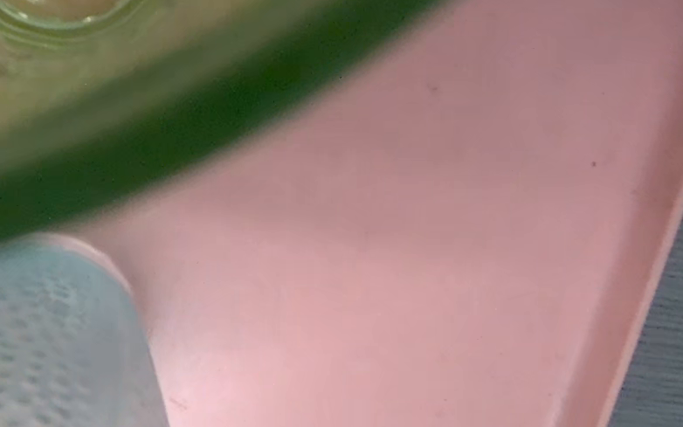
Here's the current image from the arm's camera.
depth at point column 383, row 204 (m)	0.18
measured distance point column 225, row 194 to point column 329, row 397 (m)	0.07
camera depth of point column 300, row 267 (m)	0.17
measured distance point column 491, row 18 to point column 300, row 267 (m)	0.08
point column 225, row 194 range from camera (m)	0.16
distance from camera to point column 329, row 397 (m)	0.18
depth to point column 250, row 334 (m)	0.17
